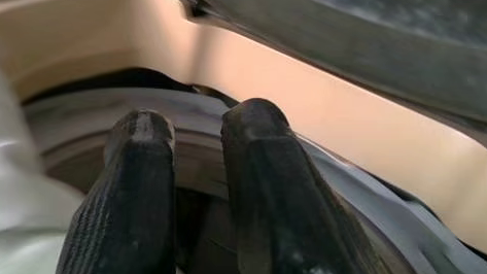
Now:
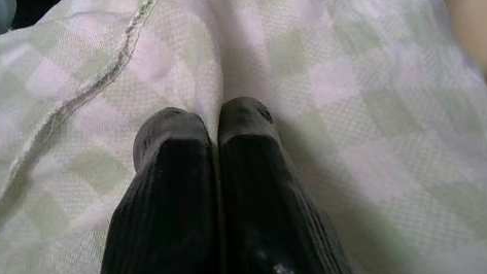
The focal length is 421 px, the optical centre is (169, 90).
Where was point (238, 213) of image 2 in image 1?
on the gripper
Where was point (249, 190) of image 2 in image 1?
on the gripper
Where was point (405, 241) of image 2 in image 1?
out of view
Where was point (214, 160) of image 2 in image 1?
on the gripper
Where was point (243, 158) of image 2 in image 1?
on the gripper
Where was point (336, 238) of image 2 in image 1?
on the gripper
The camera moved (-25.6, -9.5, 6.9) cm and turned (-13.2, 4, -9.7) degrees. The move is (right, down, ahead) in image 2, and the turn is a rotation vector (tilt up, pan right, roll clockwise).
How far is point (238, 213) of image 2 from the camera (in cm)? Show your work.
In image 1: it moves with the camera, so can't triangulate
Depth by eye: about 6.4 cm
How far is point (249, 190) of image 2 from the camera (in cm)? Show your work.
In image 1: it moves with the camera, so can't triangulate
Depth by eye: about 6.5 cm
